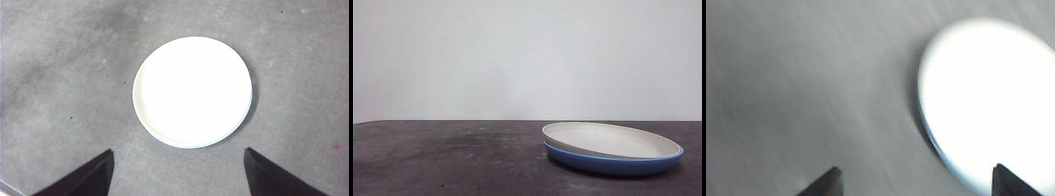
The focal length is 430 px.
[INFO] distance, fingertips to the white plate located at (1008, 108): 38.5 centimetres
